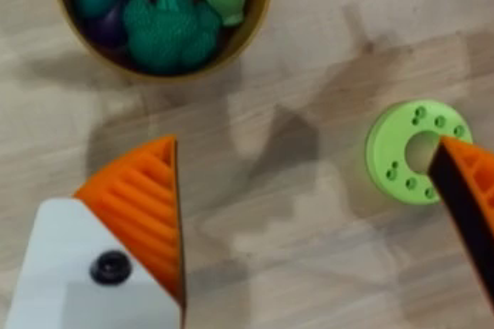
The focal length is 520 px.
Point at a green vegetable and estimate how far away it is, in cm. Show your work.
Location: (171, 26)
Edge pixels: (132, 57), (206, 3)
Apparent span = √((206 - 132)² + (57 - 3)²) = 92 px
Actual span ≈ 6.1 cm
Depth = focal length · actual span / apparent span = 520 · 6.1 / 92 = 34.5 cm
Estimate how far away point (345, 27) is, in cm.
43.8
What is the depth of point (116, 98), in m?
0.421
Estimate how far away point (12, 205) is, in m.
0.418
